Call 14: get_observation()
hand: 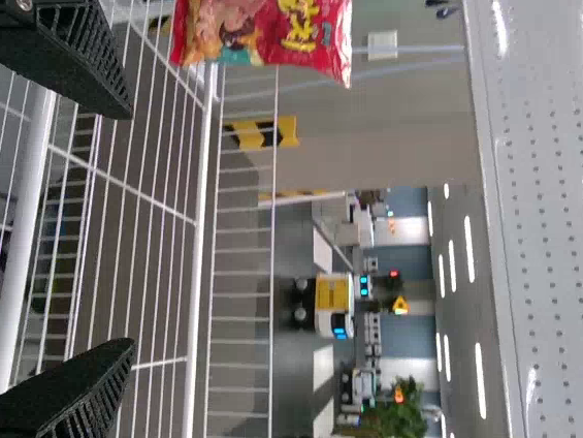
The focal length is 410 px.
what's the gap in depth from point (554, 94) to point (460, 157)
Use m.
My estimate is 1.40 m.
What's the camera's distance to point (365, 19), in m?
Estimated at 1.73 m.
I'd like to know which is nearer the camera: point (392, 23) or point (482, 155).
Point (482, 155) is nearer.
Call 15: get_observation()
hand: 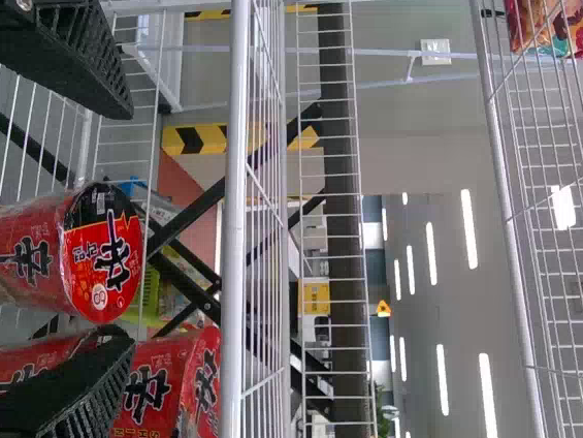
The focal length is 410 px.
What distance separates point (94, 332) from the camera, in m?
Around 0.39 m.
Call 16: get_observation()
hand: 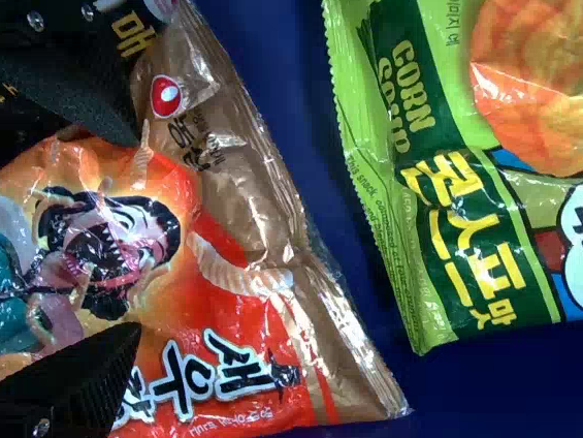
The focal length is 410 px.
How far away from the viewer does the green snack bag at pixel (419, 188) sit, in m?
0.12 m, roughly.
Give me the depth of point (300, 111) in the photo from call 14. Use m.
That's 1.69 m.
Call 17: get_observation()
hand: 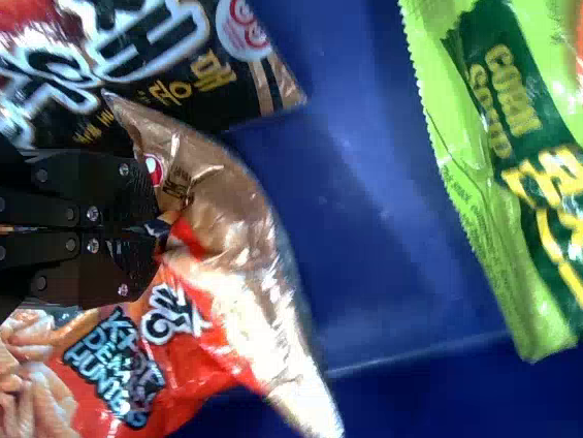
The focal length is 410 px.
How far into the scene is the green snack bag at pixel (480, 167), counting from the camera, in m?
It's 0.13 m away.
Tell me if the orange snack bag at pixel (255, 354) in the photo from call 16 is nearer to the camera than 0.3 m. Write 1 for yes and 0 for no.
1
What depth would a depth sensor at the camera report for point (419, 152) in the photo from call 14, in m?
Point (419, 152) in the photo from call 14 sits about 1.82 m away.
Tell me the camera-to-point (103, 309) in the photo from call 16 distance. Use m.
It's about 0.15 m away.
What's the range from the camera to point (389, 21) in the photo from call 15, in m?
Looks like 1.75 m.
